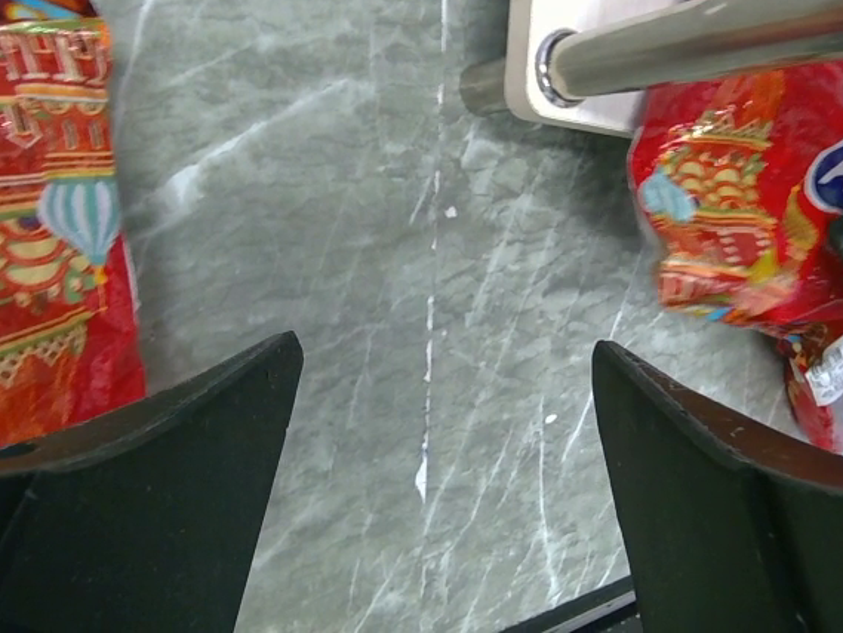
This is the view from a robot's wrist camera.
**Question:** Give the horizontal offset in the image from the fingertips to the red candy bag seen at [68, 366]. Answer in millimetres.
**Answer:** 113 mm to the left

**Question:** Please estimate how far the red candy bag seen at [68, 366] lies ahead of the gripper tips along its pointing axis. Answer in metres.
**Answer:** 0.007 m

